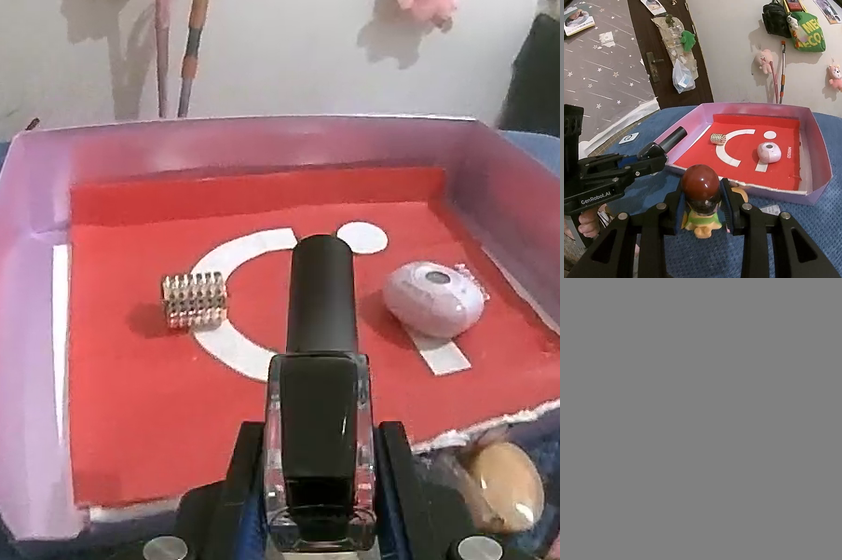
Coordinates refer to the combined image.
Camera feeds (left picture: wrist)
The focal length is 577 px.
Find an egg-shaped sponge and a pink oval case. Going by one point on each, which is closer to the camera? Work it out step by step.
Egg-shaped sponge: pixel (500, 486), depth ≈ 20.1 cm
Pink oval case: pixel (433, 300), depth ≈ 28.7 cm
Compare the depths: 20.1 < 28.7
Answer: egg-shaped sponge
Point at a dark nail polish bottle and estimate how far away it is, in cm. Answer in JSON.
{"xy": [318, 433], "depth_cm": 10.0}
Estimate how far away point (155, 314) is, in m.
0.29
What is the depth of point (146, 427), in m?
0.23
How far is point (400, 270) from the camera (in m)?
0.31
